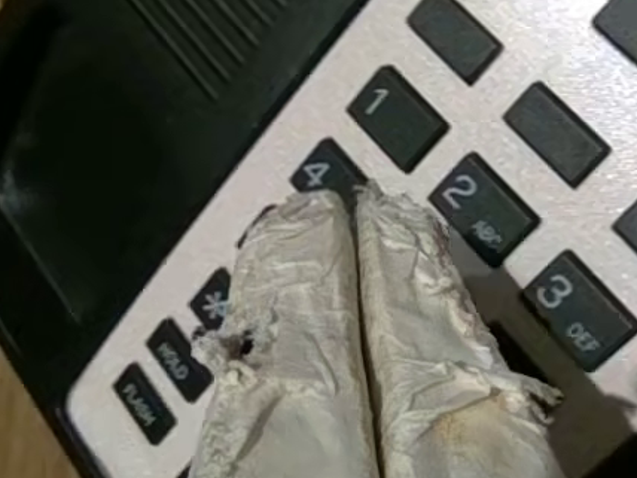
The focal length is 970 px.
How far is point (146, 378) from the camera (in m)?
0.185
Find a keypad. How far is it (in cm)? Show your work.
Position in the image: (477, 200)
Opposite edges: (447, 174), (517, 245)
Apparent size = √((517 − 447)² + (245 − 174)²) = 100 px
Actual size ≈ 1.5 cm
Distance from the camera = focal length × actual size ÷ apparent size = 970 × 1.5 ÷ 100 = 14.6 cm
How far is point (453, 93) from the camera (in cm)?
14.5
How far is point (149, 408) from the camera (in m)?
0.184
